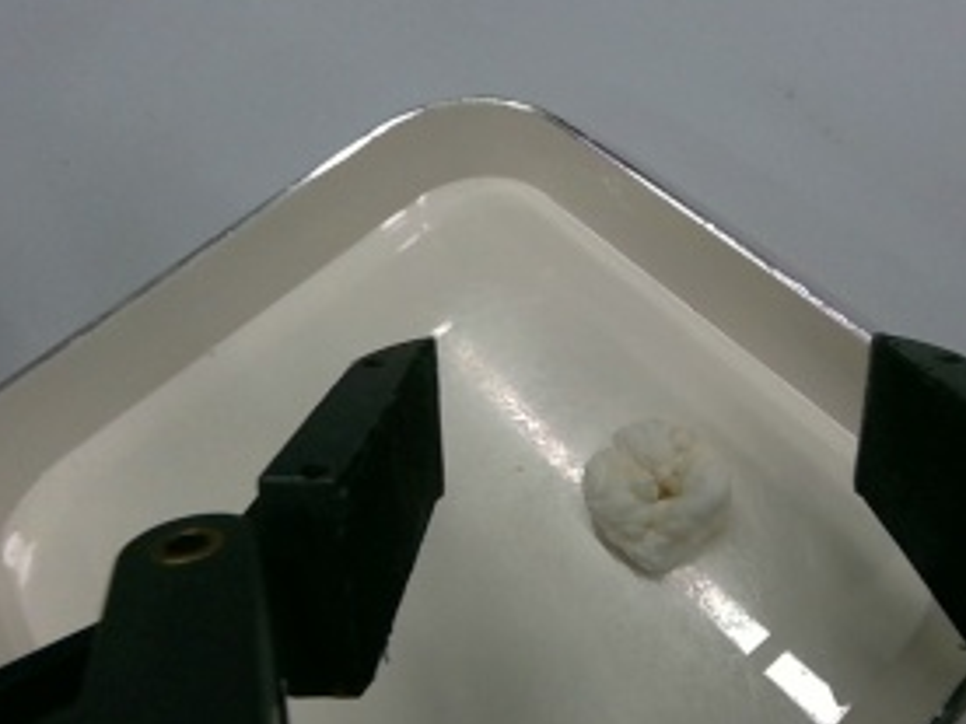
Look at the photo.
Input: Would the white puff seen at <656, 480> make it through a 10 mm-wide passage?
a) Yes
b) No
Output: b
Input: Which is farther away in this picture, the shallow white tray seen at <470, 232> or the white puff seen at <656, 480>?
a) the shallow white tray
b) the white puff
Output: a
